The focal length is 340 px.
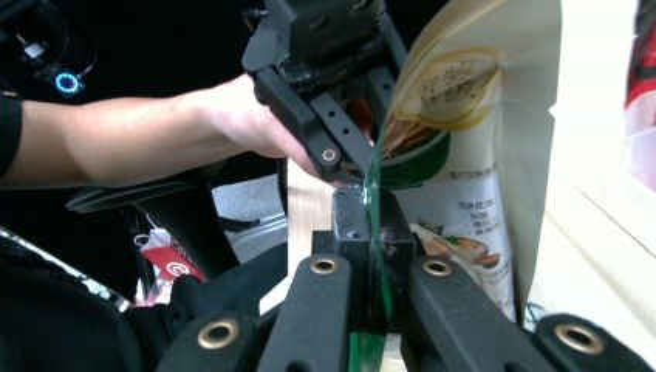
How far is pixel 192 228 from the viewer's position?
0.451 m

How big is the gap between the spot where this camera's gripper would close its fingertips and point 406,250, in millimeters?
40

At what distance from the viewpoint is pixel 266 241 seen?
127.7cm

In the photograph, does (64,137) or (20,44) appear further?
(20,44)

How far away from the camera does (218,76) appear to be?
0.962m

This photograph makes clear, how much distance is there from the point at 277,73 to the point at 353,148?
5.0 cm

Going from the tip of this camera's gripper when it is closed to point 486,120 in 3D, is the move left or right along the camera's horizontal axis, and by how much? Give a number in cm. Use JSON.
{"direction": "right", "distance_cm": 3.9}

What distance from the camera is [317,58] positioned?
0.154 meters

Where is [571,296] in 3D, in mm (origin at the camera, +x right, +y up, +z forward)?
(136, -62, 186)

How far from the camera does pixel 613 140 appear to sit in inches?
6.99

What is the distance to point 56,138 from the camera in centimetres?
32.9

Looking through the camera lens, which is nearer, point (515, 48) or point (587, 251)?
point (515, 48)

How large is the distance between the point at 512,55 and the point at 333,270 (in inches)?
2.90

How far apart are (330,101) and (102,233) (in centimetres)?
121.7

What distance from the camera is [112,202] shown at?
16.37 inches

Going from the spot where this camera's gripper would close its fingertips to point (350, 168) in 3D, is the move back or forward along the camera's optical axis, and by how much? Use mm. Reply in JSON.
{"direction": "forward", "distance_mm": 31}

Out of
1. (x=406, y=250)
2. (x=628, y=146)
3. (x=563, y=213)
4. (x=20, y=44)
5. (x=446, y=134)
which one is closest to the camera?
(x=406, y=250)

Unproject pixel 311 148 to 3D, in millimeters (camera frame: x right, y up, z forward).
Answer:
(-7, 16, 144)

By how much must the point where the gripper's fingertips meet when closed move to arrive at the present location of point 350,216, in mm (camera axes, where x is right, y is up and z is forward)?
(-3, -1, -26)

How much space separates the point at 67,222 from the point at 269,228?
0.635m

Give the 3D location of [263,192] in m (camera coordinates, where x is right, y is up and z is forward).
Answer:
(-0.269, -0.030, 1.421)

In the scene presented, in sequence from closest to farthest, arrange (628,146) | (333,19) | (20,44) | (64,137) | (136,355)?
(333,19)
(628,146)
(136,355)
(64,137)
(20,44)

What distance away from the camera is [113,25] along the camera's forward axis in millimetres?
909

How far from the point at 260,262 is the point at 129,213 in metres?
1.048

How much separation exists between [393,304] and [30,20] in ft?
4.013

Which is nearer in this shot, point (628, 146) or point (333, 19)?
point (333, 19)

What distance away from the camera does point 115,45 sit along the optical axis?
3.108 feet
